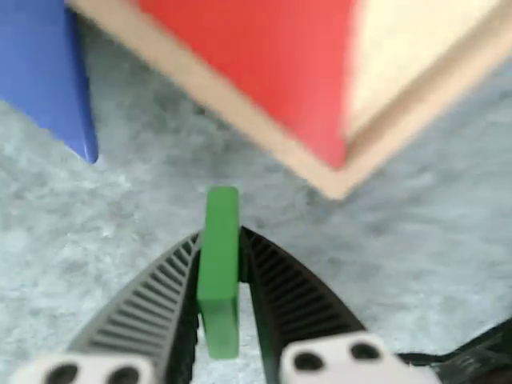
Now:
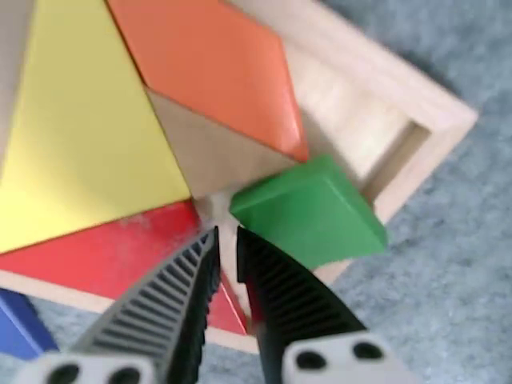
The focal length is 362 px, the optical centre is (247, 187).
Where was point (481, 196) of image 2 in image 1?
out of view
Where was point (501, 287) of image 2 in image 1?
out of view
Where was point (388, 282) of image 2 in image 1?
[458, 148]
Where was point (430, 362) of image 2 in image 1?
[455, 270]
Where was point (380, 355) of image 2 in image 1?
on the gripper
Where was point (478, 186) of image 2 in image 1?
out of view
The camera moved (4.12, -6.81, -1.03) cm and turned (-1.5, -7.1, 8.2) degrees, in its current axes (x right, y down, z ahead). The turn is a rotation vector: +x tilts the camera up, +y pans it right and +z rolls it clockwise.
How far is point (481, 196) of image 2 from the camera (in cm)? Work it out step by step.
Match in image 1: out of view, so can't triangulate
Depth ≈ 11.3 cm
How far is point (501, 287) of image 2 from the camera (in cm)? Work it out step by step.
Match in image 1: out of view, so can't triangulate
Depth ≈ 14.6 cm
